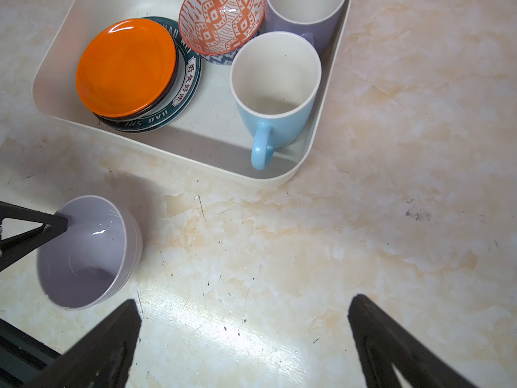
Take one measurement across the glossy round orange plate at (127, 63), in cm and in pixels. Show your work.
Actual size ≈ 15.2 cm
Edge pixels: (80, 98), (171, 37)
Size in the image = √((171 - 80)² + (98 - 37)²) = 110 px
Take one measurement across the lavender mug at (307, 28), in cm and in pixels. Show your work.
Actual size ≈ 7.5 cm
Edge pixels: (266, 28), (335, 28)
Size in the image = 335 - 266 = 69 px
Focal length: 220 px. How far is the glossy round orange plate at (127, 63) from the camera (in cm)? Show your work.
Distance = focal length · actual size / size in the image = 220 · 15.2 / 110 = 30.4 cm
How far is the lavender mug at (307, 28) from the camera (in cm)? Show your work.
Distance = focal length · actual size / size in the image = 220 · 7.5 / 69 = 23.9 cm
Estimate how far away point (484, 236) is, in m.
0.24
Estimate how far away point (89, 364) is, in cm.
6.6
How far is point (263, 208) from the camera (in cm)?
28.2
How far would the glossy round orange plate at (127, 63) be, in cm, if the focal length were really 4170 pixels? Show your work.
Distance = focal length · actual size / size in the image = 4170 · 15.2 / 110 = 576.2 cm
